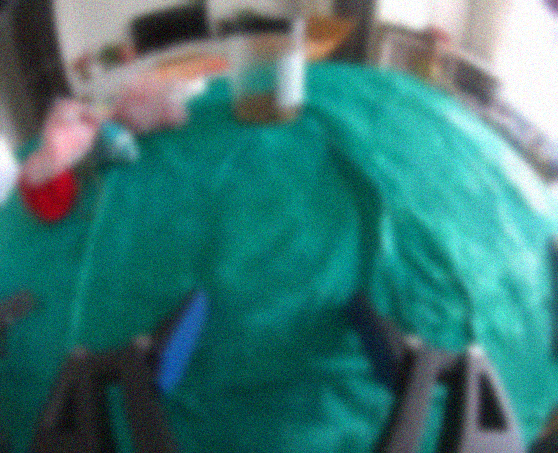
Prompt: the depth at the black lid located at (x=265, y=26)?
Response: approximately 16.1 centimeters

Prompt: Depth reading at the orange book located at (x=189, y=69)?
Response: approximately 38.2 centimeters

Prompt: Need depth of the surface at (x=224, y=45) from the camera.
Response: approximately 196.4 centimeters

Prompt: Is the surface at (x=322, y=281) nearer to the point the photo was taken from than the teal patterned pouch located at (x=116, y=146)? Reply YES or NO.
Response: YES

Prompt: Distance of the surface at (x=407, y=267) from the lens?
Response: approximately 13.1 centimeters

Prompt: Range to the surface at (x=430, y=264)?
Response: approximately 13.0 centimeters

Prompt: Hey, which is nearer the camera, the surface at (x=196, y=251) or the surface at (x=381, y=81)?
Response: the surface at (x=196, y=251)

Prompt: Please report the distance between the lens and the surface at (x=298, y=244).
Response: approximately 14.3 centimeters

